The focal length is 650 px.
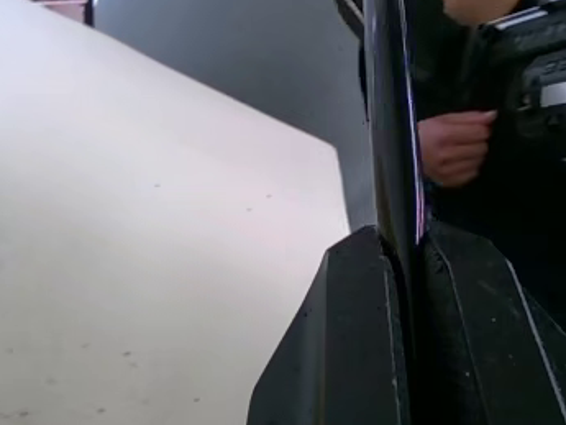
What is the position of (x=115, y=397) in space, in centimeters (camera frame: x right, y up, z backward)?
(-5.5, -6.1, -22.1)

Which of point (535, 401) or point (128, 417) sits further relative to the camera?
point (128, 417)

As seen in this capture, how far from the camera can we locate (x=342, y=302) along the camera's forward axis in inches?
2.82

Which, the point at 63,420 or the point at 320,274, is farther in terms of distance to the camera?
the point at 63,420

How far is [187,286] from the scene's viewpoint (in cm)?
29.9

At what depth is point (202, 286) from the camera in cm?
30.5

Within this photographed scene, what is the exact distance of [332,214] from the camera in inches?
18.87

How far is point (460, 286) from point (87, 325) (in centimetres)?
20.0

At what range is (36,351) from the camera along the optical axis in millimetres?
222

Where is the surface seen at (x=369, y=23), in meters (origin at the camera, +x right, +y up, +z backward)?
(0.014, 0.030, -0.102)

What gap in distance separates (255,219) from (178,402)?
0.586ft

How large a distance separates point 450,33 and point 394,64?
0.119 meters

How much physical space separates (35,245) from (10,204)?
0.030 m

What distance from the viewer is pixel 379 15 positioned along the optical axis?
10.2 centimetres

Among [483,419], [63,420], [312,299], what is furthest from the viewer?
[63,420]

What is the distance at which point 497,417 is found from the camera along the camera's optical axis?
0.057m

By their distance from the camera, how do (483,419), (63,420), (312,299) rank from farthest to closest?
(63,420) > (312,299) > (483,419)

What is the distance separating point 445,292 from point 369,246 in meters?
0.014

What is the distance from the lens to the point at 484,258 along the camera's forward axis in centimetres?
7.4

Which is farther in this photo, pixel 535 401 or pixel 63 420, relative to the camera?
pixel 63 420

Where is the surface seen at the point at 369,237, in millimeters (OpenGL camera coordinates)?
(12, -3, -85)

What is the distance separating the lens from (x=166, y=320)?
0.884 feet
